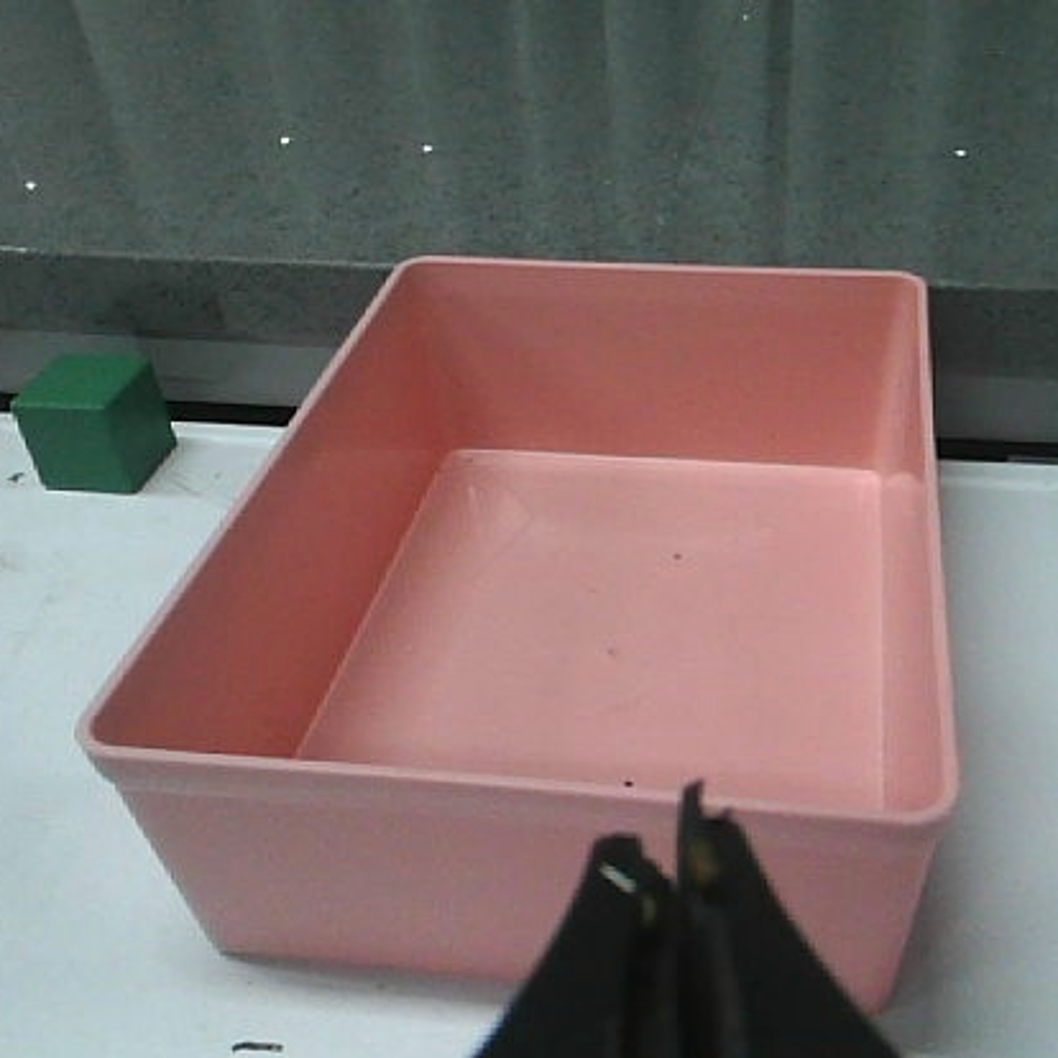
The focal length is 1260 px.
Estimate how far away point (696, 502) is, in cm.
59.6
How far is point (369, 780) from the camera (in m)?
0.34
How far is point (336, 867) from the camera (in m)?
0.37
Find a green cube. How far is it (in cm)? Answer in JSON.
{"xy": [98, 422], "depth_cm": 59.3}
